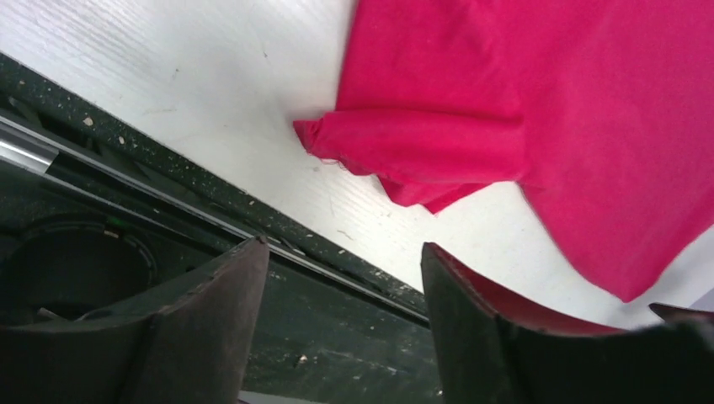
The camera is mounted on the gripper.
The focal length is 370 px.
Input: Find the depth of the point at (x=108, y=185).
Output: The point at (x=108, y=185) sits about 19.4 cm away.
Input: Find the depth of the point at (x=620, y=32).
Output: The point at (x=620, y=32) sits about 25.5 cm away.
Input: Find the depth of the point at (x=401, y=180).
Output: The point at (x=401, y=180) sits about 24.4 cm away.
Input: Find the depth of the point at (x=156, y=110).
Output: The point at (x=156, y=110) sits about 18.1 cm away.
Input: Find the depth of the point at (x=502, y=139).
Output: The point at (x=502, y=139) sits about 26.3 cm away.
Input: Find the depth of the point at (x=311, y=87).
Output: The point at (x=311, y=87) sits about 20.2 cm away.
Input: Camera distance of the point at (x=386, y=330)?
Output: Its depth is about 35.9 cm.
Input: how far between the point at (x=311, y=87) and the point at (x=156, y=110)
Output: Close to 8.0 cm.
